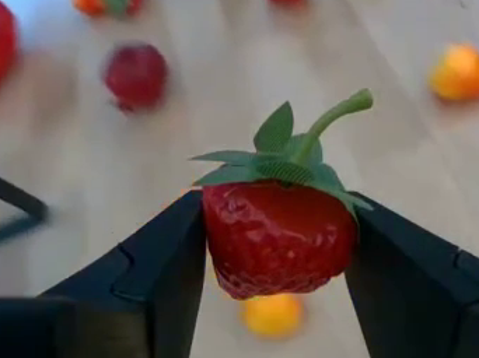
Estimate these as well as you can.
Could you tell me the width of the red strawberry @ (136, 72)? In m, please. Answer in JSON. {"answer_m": 0.046}
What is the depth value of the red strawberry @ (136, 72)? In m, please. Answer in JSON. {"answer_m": 0.329}
